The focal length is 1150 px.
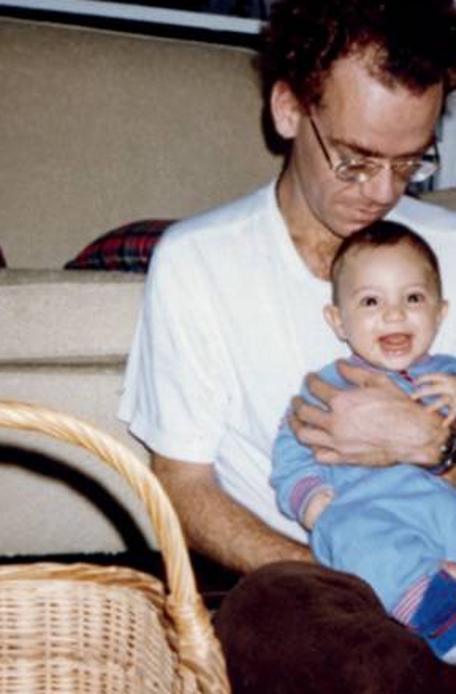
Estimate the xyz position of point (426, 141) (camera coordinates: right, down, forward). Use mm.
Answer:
(246, -253, 1437)

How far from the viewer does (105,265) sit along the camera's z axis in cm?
206

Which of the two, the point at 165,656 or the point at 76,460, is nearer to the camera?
the point at 165,656

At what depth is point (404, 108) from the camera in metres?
1.40

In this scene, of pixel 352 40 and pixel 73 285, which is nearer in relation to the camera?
pixel 352 40

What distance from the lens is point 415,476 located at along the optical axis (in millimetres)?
1376

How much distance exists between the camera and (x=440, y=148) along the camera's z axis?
3732 mm

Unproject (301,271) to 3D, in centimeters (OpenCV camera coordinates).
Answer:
(10, -10, 153)

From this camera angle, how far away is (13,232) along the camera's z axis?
2.34 meters

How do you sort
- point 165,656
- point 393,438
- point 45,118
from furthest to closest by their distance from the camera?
1. point 45,118
2. point 393,438
3. point 165,656

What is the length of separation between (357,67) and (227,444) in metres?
0.52

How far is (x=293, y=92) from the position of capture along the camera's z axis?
1.51 meters

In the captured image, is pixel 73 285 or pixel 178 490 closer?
pixel 178 490

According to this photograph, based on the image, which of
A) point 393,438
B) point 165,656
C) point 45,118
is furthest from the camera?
point 45,118

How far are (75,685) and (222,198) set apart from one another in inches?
65.3

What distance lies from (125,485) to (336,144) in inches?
27.5

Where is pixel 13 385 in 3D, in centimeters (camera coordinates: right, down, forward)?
(-33, 6, 174)

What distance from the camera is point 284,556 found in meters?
1.41

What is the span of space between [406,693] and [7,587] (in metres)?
0.41

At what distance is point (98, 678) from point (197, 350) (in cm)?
59

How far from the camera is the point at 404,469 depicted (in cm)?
138

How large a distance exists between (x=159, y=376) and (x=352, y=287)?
0.28 metres

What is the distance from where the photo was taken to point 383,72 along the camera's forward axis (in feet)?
4.60
